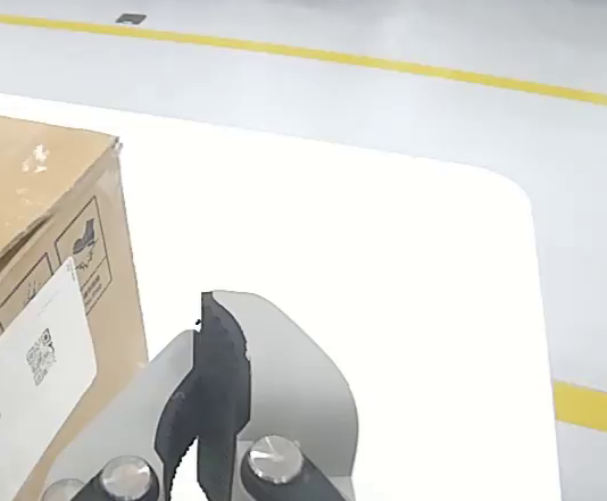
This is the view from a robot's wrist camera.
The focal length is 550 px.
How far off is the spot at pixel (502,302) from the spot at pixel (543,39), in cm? 259.0 cm
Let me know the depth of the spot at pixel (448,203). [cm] 51.4 cm
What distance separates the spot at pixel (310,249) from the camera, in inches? 17.7 in
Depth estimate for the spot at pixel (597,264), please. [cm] 151.7 cm
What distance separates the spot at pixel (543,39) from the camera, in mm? 2678 mm
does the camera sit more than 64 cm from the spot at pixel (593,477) Yep
